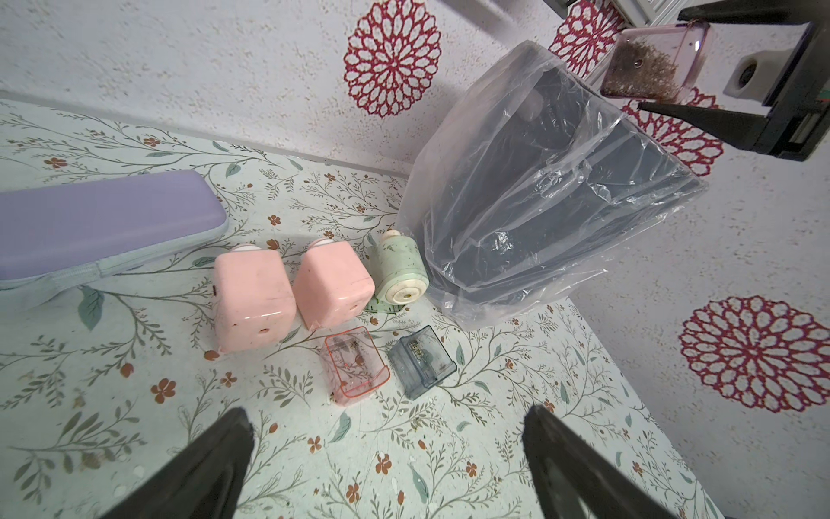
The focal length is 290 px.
Please estimate how far the purple pencil case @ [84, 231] lies ahead of the gripper tips along its pointing axis. Answer in metres. 0.149 m.
In the wrist camera, up or down from the end effector centerline, how far is the purple pencil case in metres? 0.002 m up.
How far is the purple pencil case laterally from where the fingertips are in metres? 0.243 m to the left.
